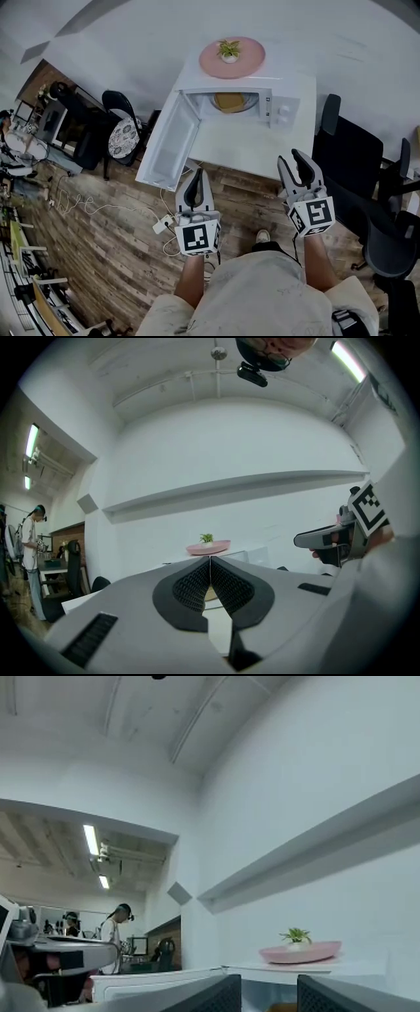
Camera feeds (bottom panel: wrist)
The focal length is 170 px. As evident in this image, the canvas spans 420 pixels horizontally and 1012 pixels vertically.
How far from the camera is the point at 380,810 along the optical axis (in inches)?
17.28

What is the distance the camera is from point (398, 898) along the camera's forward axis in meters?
0.324

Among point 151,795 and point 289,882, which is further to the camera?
point 151,795

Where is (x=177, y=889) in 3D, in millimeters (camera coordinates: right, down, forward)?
(-330, 425, 1674)

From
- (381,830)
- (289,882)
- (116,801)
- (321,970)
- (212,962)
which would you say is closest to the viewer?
(321,970)

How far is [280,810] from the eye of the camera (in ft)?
2.635

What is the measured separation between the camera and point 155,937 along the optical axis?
147.85 inches

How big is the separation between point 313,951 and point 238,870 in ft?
2.410

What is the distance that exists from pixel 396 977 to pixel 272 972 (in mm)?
482

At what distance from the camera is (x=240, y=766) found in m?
1.424

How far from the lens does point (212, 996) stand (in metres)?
0.065

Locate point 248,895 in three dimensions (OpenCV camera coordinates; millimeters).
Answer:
(251, 342, 1104)

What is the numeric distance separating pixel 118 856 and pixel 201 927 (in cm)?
325.2

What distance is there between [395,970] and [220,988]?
2.244ft

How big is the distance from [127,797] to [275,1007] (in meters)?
2.146

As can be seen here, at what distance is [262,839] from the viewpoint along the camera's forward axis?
2.859 feet

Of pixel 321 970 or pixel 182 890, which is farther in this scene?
pixel 182 890

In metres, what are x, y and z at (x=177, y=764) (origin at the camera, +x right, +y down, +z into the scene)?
(-0.450, -1.056, 2.384)

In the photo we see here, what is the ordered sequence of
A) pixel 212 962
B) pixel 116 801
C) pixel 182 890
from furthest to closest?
pixel 116 801 → pixel 182 890 → pixel 212 962

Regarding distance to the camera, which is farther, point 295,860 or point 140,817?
point 140,817

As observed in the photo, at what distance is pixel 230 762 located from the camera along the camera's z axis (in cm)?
167.6

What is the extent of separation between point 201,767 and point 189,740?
1.329 feet

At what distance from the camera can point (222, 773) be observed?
176.9 cm
